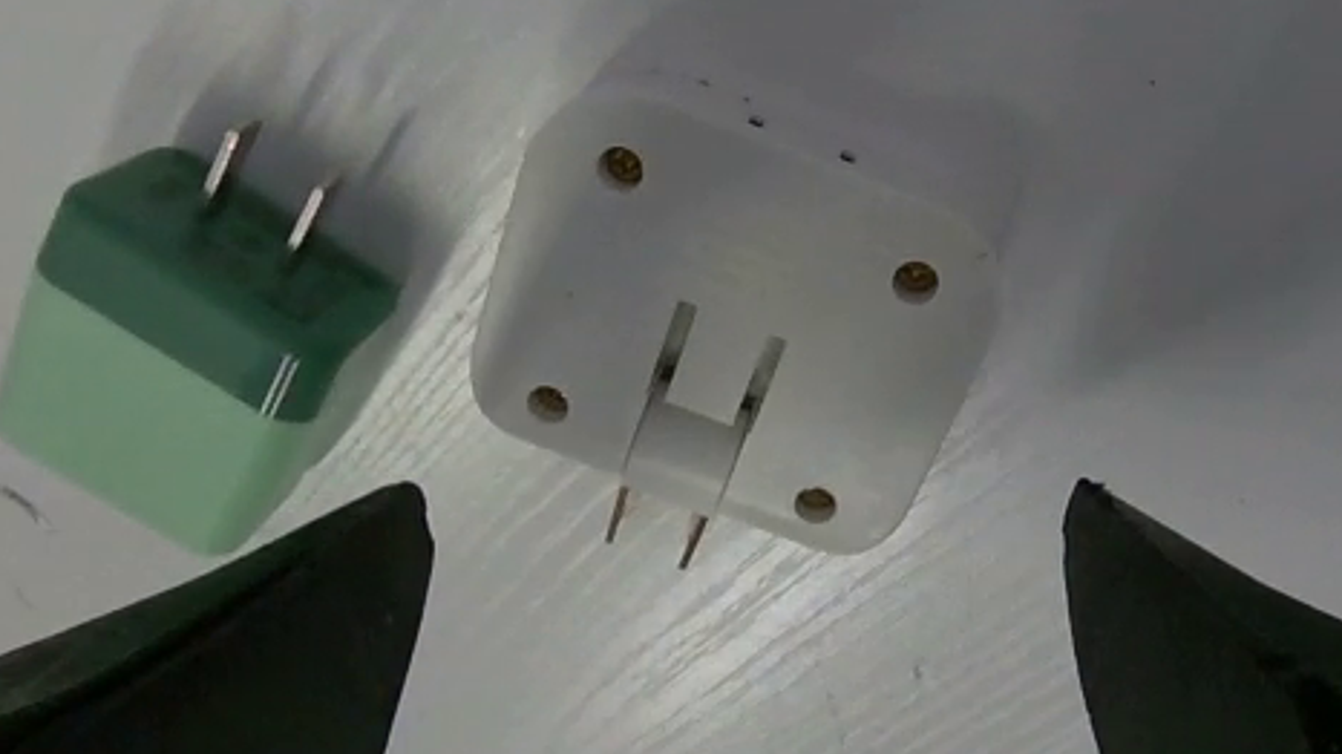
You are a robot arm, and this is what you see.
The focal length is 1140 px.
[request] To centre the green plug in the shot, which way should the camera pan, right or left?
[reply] left
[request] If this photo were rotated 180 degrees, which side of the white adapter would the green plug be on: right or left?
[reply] right
